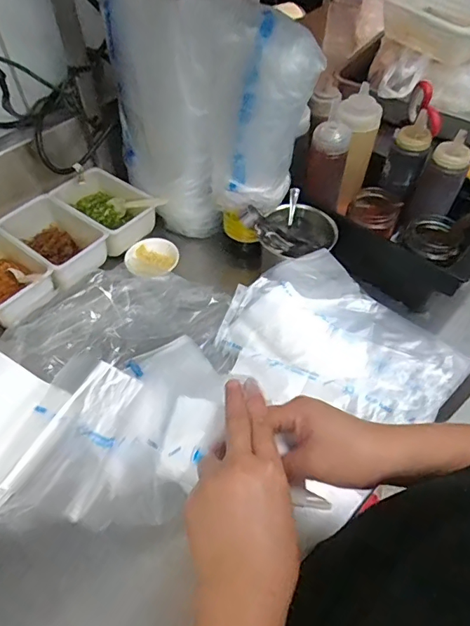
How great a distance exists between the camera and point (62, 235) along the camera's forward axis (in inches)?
25.43

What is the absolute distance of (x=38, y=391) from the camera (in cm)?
48.2

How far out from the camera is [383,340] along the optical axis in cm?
53.6

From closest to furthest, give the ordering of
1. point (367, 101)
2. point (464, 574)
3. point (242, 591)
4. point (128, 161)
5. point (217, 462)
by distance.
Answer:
1. point (464, 574)
2. point (242, 591)
3. point (217, 462)
4. point (367, 101)
5. point (128, 161)

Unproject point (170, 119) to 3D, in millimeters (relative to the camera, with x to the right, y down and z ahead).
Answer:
(-79, -233, 549)

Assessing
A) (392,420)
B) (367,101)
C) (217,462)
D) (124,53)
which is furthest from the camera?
(367,101)

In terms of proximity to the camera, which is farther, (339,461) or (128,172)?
(128,172)

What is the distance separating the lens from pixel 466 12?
2.951 feet

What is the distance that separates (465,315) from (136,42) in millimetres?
523

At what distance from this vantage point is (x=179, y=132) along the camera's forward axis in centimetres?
55.4

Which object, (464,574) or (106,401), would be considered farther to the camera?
(106,401)

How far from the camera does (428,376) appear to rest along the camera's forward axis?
1.634 feet

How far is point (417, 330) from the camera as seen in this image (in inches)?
21.89

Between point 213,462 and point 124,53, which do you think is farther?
point 124,53

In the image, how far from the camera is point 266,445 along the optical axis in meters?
0.326

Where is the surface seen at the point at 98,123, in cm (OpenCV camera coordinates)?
(-18.7, -25.8, 61.5)

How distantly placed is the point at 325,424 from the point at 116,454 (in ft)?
0.703

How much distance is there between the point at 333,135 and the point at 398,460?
410 mm

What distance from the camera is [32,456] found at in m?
0.436

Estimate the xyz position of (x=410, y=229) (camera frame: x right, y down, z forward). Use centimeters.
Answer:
(21.6, -10.4, 57.7)

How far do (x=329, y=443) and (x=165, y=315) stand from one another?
0.304 m

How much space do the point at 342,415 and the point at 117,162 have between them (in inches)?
19.70

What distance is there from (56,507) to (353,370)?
13.52 inches
